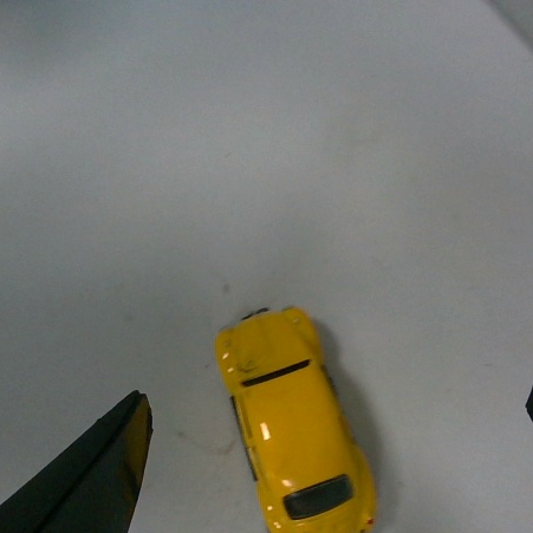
Prompt: vertical gripper-frame offset to the car at pixel (x=309, y=466)?
Response: Down by 7.6 centimeters

Prompt: Range to the car at pixel (x=309, y=466)?
Response: 17.6 centimeters

